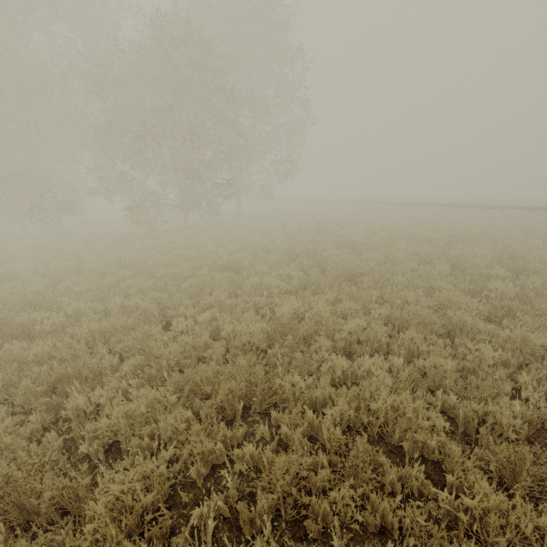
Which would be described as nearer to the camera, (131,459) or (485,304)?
(131,459)

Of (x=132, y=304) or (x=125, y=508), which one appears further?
(x=132, y=304)

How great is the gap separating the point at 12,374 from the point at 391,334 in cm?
715

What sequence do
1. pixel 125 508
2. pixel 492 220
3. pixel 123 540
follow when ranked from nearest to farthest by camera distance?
pixel 123 540, pixel 125 508, pixel 492 220

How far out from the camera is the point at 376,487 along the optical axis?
9.86ft

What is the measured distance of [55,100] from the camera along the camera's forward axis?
1480 cm

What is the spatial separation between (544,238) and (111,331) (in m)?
17.0

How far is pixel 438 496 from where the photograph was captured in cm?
286

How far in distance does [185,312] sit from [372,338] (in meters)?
4.44

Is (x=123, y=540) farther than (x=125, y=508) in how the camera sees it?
No

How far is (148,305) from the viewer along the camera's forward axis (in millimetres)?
6605

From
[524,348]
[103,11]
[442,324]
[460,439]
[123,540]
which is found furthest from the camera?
[103,11]

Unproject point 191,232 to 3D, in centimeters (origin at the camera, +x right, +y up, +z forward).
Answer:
(-498, 248, 1670)

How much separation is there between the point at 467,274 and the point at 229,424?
26.8 ft

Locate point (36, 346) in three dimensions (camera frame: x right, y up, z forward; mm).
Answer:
(-4414, -1360, 5090)

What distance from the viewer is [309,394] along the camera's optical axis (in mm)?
3965

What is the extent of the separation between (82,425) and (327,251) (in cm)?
909

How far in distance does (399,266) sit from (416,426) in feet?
21.9

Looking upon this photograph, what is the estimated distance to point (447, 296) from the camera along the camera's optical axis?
249 inches

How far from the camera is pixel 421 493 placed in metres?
2.94

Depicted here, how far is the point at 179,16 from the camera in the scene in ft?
44.0

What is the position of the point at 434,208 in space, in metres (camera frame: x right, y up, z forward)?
(14.13, 5.73, 23.98)
